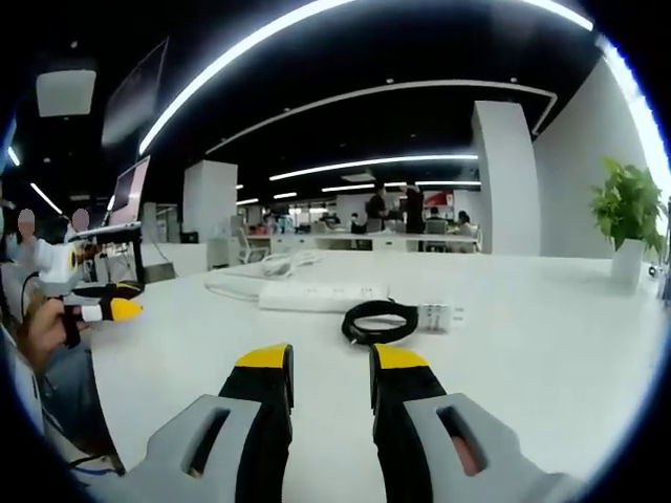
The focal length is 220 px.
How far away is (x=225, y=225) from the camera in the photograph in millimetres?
4135

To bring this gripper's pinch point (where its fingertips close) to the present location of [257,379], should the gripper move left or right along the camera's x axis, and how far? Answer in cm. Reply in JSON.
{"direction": "left", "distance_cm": 4.1}

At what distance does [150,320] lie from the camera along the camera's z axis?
0.269 m

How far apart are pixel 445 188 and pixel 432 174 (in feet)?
1.338

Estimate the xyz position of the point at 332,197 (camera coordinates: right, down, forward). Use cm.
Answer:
(0.0, -106.9, 433.3)

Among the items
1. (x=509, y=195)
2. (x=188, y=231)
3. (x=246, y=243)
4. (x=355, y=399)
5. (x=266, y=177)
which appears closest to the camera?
(x=355, y=399)

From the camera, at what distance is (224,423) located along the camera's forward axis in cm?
4.5

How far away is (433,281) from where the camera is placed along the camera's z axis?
0.525m

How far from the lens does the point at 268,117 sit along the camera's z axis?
2.952 metres

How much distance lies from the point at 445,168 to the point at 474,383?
4877 millimetres

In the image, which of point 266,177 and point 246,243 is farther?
point 266,177

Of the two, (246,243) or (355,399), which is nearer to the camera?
(355,399)

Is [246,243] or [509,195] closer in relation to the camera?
[509,195]

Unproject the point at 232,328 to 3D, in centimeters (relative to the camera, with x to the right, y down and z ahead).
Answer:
(-14.6, 11.2, 28.5)

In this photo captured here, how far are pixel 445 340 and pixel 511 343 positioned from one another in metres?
0.093

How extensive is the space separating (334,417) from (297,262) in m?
0.578

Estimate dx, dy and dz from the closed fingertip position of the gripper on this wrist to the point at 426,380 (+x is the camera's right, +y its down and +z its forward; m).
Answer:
(0.026, -0.003, -0.055)

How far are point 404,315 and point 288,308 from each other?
18.1cm

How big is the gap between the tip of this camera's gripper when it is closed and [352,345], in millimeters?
133

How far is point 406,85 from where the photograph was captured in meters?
2.001

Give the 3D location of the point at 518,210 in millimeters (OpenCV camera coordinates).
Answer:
(2088, -464, 1818)

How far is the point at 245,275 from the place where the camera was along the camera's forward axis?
0.627 metres

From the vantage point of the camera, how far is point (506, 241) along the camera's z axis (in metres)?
1.924

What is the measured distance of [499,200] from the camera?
1.934 meters

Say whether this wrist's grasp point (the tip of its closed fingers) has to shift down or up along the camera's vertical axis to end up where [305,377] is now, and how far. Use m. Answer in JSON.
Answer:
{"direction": "down", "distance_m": 0.065}

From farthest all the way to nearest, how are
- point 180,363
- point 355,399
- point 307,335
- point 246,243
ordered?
1. point 246,243
2. point 307,335
3. point 180,363
4. point 355,399

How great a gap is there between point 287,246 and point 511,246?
2.884 meters
